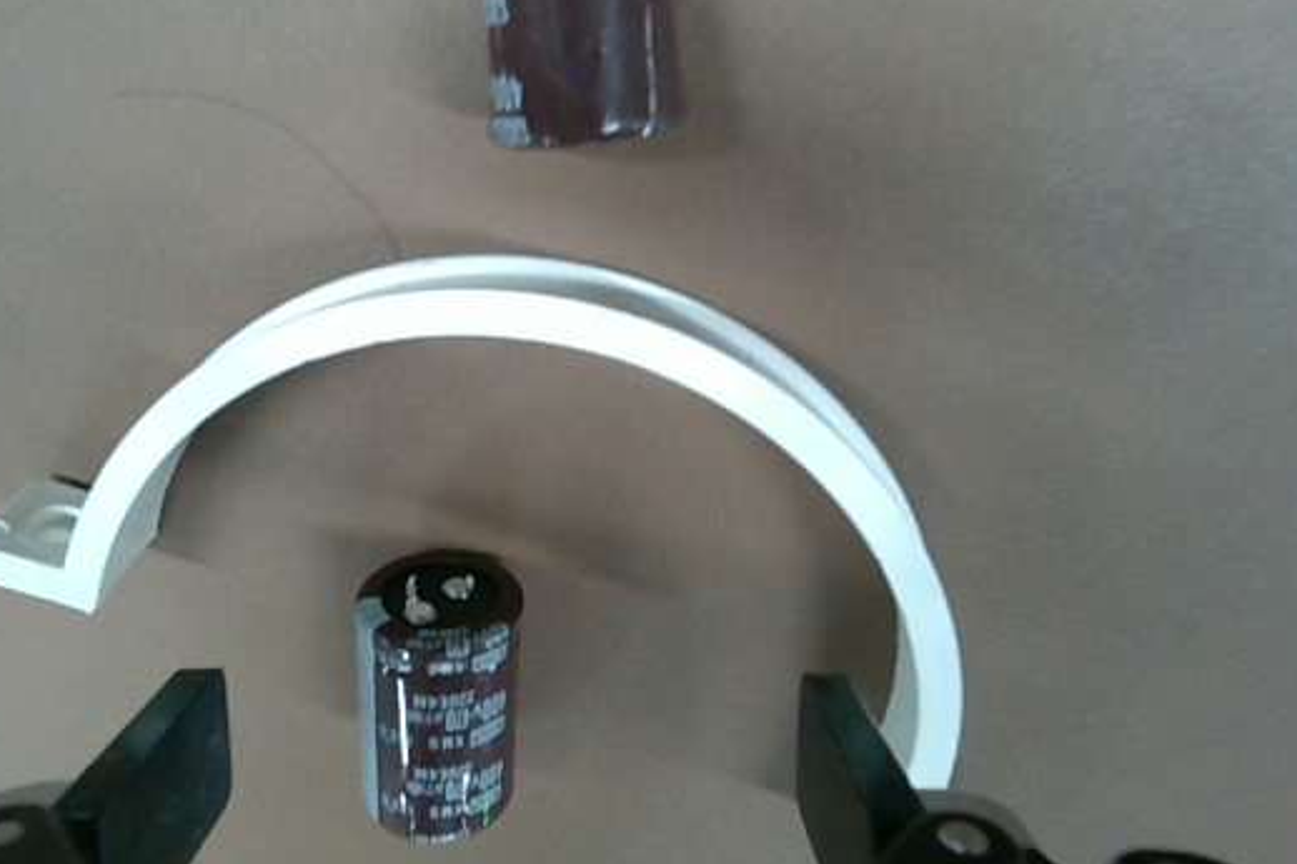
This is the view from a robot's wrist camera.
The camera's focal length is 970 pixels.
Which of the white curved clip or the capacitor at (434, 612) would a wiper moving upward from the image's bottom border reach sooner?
the capacitor

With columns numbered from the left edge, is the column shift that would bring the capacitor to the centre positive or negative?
positive

